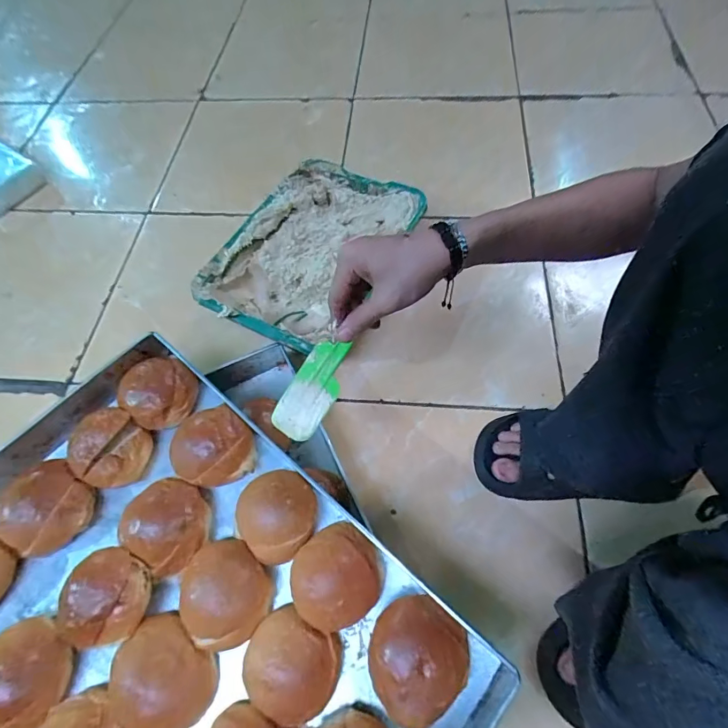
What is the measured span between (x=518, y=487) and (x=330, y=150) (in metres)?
1.05

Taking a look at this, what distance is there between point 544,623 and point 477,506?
151mm

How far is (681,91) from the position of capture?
910 mm

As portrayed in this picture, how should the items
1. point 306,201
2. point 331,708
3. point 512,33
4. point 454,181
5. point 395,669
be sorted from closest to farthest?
point 395,669
point 331,708
point 306,201
point 454,181
point 512,33

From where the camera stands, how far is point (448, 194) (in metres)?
0.84

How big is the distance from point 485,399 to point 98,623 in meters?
0.56

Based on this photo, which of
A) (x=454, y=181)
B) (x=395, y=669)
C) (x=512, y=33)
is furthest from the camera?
(x=512, y=33)

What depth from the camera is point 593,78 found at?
3.727 feet

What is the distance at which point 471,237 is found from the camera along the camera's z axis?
0.35m

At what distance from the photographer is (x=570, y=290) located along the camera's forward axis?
717 millimetres

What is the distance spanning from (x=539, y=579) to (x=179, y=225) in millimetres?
851

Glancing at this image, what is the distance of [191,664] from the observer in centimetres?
43.3

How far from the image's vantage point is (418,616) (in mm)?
420

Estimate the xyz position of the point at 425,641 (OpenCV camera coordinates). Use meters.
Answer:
(0.060, 0.272, 0.405)

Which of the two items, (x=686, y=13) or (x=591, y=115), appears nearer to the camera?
(x=591, y=115)

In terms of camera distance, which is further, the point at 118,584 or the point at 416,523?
the point at 416,523

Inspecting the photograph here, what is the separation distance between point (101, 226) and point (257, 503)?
30.96 inches

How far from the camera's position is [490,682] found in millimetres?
429

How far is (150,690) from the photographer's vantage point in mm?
415

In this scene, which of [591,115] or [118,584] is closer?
[118,584]

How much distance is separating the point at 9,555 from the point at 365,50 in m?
1.30

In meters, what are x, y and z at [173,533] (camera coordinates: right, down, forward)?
(-0.219, 0.196, 0.476)

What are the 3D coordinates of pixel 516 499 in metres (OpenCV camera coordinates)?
(0.208, 0.185, 0.565)
